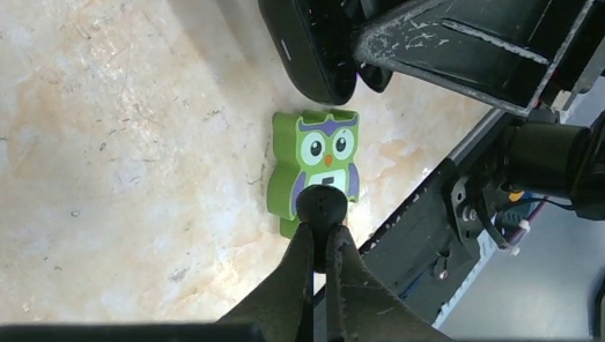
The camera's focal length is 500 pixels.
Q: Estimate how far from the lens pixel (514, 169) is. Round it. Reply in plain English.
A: The distance between the lens and pixel (514, 169) is 42 cm.
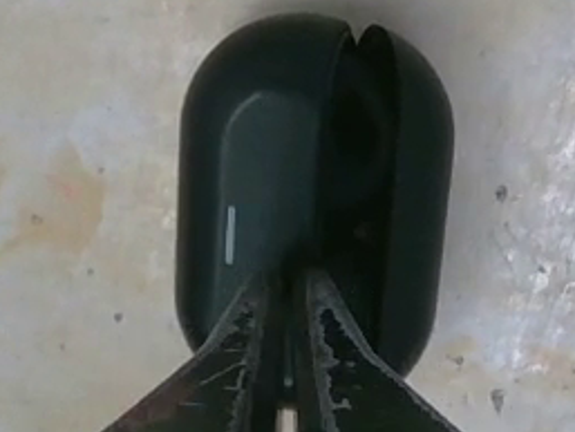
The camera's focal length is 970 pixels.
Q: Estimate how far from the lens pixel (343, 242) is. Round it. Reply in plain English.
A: The distance between the lens and pixel (343, 242) is 15 cm.
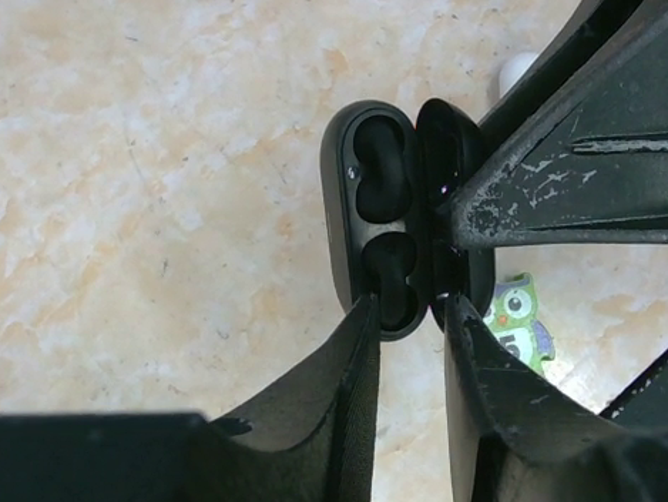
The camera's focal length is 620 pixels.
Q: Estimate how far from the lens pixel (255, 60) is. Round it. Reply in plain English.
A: The distance between the lens and pixel (255, 60) is 40 cm.
